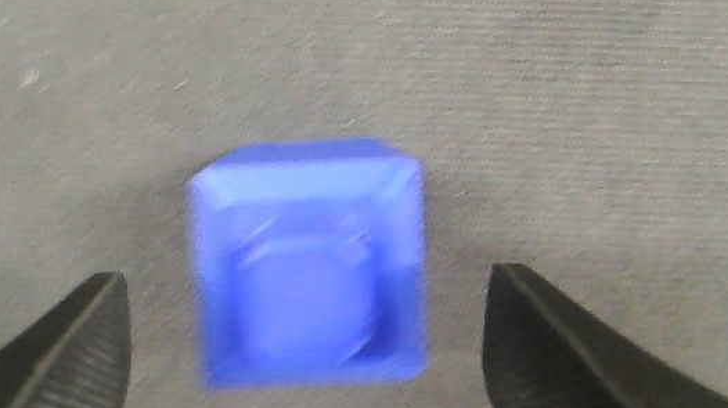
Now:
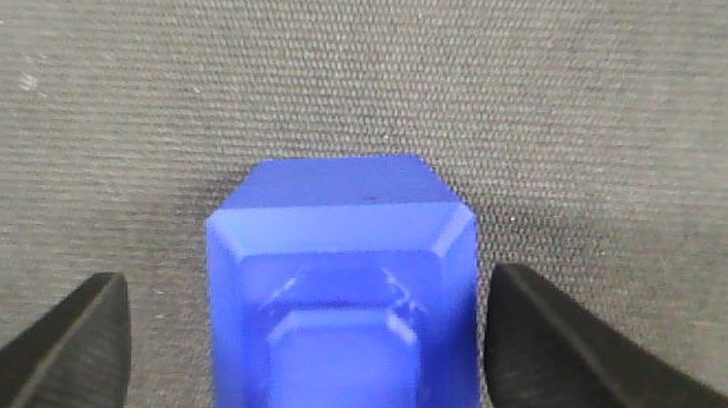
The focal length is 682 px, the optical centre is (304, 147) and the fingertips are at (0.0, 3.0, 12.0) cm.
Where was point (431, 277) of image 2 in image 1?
[385, 214]
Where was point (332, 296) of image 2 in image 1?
[301, 233]
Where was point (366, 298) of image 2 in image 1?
[329, 233]
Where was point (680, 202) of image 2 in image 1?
[605, 176]
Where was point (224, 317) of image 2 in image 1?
[211, 256]
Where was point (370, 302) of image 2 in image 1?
[333, 236]
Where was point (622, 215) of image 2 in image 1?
[555, 188]
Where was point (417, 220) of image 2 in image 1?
[374, 171]
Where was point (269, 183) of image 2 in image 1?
[248, 153]
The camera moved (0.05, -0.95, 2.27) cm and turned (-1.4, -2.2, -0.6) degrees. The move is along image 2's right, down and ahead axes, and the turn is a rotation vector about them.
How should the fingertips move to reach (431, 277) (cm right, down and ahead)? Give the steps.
Match in image 1: (385, 214)
Lens distortion: small
Corrected for the turn = (385, 214) rotated by (1.4, 2.2, 0.6) degrees = (411, 199)
Disparity in y = 199 − 277 = -78 px
Pixels from centre = 199 − 147 = 52 px
Depth = (focal length × move down − pixels from centre × move ahead) ÷ disparity = (682 × (-0.95) − 52 × 2.27) ÷ (-78) = (-647.9 − 118.04) ÷ (-78) = -765.94 ÷ (-78) = 9.8 cm
Right of the camera = (x − centre x) × depth ÷ focal length = (431 − 304) × 9.8 ÷ 682 = 1.8 cm
Down from the camera = (y − centre y) × depth ÷ focal length = (277 − 147) × 9.8 ÷ 682 = 1.9 cm
From the fingertips = (right, down, depth) − fingertips = (1.8, 1.9, 9.8) − (0.0, 3.0, 12.0) = (1.8, -1.1, -2.2) cm
Between the fingers? no
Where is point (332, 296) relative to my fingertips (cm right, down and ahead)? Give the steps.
Match in image 1: (301, 233)
Lens distortion: small
Corrected for the turn = (301, 233) rotated by (1.4, 2.2, 0.6) degrees = (326, 216)
Disparity in y = 216 − 296 = -80 px
Pixels from centre = 216 − 147 = 69 px
Depth = (focal length × move down − pixels from centre × move ahead) ÷ disparity = (682 × (-0.95) − 69 × 2.27) ÷ (-80) = (-647.9 − 156.63) ÷ (-80) = -804.53 ÷ (-80) = 10.1 cm
Right of the camera = (x − centre x) × depth ÷ focal length = (332 − 304) × 10.1 ÷ 682 = 0.4 cm
Down from the camera = (y − centre y) × depth ÷ focal length = (296 − 147) × 10.1 ÷ 682 = 2.2 cm
From the fingertips = (right, down, depth) − fingertips = (0.4, 2.2, 10.1) − (0.0, 3.0, 12.0) = (0.4, -0.8, -1.9) cm
Between the fingers? maybe
